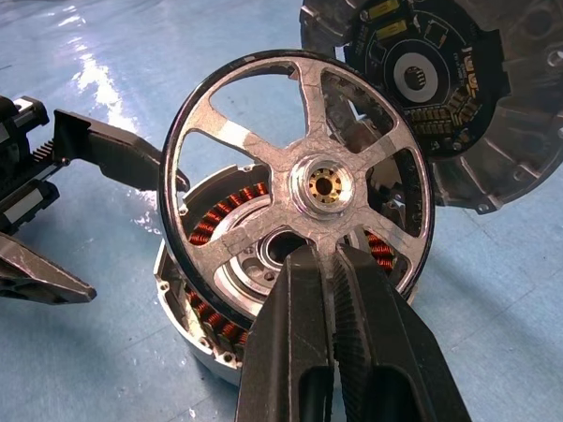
Taking depth into account, pixel (x=457, y=288) and pixel (x=422, y=288) are 0.014 metres apart.
Of pixel (x=319, y=308) and pixel (x=422, y=288), the more remote from the camera is pixel (x=422, y=288).
For pixel (x=457, y=288) versus pixel (x=333, y=172), closer to the camera is pixel (x=333, y=172).
From the viewpoint of this photo, pixel (x=197, y=386) is 0.142 metres away.
